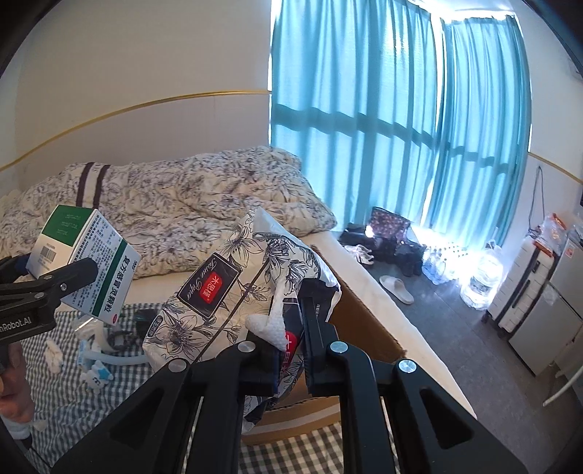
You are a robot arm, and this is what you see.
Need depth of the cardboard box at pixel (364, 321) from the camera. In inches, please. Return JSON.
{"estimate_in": 11.5}
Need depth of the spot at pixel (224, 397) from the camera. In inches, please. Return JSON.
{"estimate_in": 2.0}
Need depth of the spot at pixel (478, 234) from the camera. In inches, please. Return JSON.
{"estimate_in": 56.3}
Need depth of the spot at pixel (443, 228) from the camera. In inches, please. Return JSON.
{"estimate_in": 72.8}
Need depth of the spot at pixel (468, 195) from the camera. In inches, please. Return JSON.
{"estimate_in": 58.7}
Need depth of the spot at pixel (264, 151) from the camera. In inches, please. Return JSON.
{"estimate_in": 34.5}
